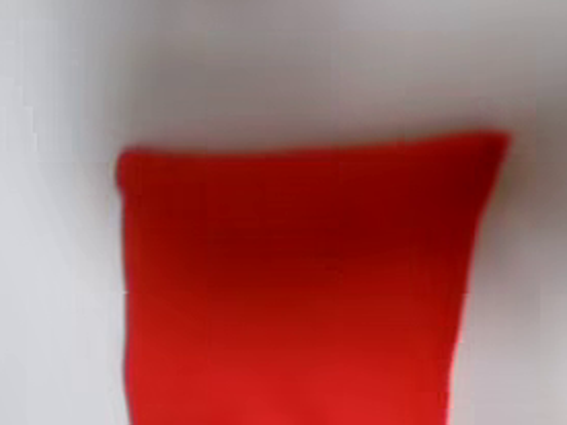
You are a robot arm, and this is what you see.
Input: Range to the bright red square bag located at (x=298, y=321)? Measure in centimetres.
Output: ~22.1 centimetres
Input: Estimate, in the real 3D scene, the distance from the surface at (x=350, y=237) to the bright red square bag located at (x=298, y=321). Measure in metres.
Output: ~0.031 metres
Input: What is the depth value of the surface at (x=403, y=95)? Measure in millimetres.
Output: ~201 millimetres
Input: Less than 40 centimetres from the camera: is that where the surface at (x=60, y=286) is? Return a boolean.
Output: true
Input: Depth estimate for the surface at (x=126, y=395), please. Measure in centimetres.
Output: ~25.1 centimetres
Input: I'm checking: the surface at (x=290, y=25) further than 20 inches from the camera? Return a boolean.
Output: false
